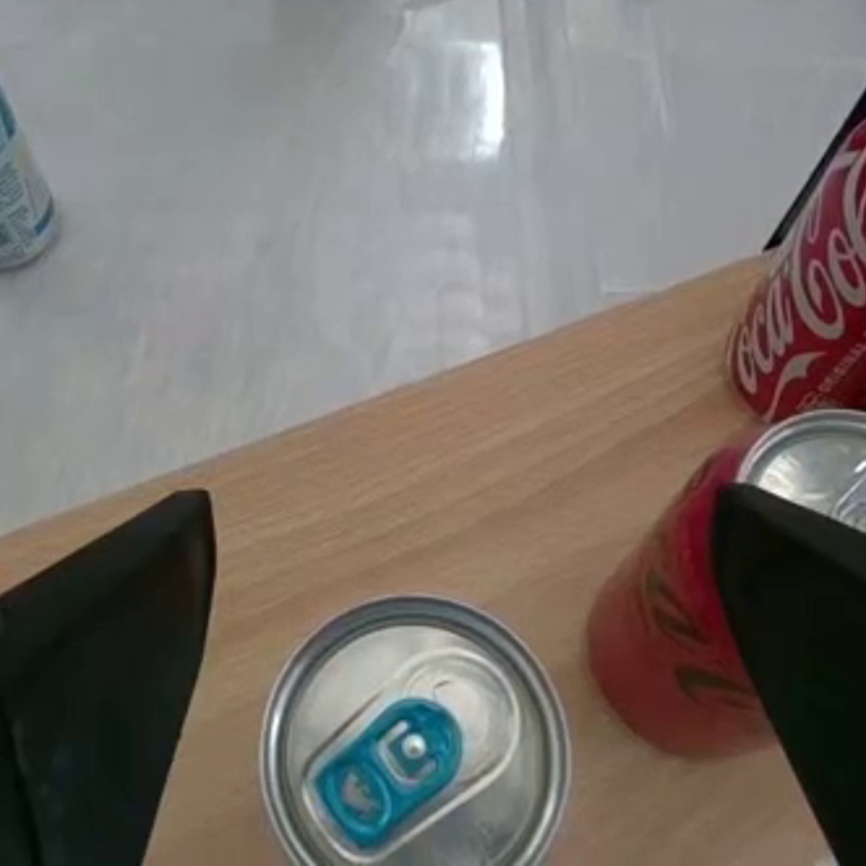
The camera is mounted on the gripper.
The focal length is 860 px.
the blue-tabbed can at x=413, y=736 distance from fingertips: 5.1 centimetres
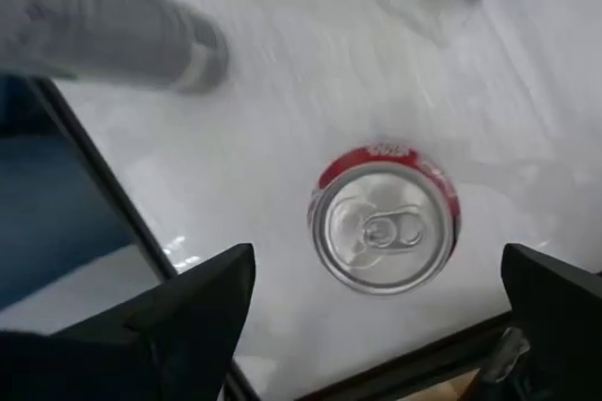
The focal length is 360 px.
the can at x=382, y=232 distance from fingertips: 3.1 centimetres
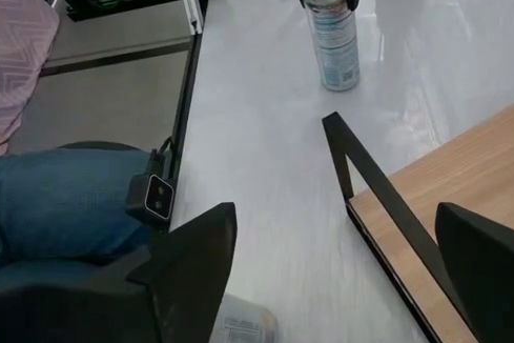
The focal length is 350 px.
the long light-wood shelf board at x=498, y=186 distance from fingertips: 25.3 centimetres
